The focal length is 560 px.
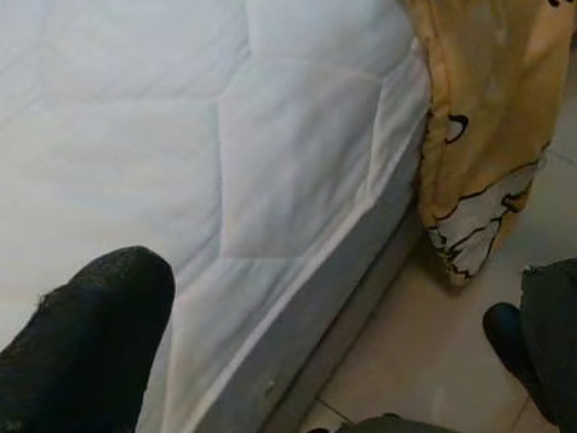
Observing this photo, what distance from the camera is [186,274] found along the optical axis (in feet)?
0.999

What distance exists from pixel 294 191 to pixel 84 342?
0.886 ft

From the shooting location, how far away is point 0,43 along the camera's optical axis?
0.335 metres

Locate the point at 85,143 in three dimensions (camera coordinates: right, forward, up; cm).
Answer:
(-11.0, 30.8, 3.9)

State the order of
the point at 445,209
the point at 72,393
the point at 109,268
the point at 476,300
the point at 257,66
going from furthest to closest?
1. the point at 476,300
2. the point at 445,209
3. the point at 257,66
4. the point at 109,268
5. the point at 72,393

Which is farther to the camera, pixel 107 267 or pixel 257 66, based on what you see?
pixel 257 66

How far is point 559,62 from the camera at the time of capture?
1.738 ft

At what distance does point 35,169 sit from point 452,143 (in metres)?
0.318

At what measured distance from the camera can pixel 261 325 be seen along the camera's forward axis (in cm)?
34.0

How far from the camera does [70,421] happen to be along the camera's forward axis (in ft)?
0.214

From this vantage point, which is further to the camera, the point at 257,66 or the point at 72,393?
the point at 257,66

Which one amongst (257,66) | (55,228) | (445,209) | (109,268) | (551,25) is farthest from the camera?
(445,209)

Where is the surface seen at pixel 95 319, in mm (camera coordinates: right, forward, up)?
(-25, 74, -14)

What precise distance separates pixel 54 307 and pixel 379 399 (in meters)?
0.796

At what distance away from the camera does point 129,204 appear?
0.302 metres

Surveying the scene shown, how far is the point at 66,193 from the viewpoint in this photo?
0.981 feet

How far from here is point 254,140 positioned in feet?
1.075

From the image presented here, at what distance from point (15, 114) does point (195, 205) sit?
4.40 inches

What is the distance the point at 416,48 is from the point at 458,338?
56.3 centimetres

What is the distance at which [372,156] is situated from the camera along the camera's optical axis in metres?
0.378

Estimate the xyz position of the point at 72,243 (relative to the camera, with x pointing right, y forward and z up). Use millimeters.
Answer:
(-112, 292, -15)

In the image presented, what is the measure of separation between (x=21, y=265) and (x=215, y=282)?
0.325 ft

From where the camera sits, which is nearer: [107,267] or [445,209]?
[107,267]
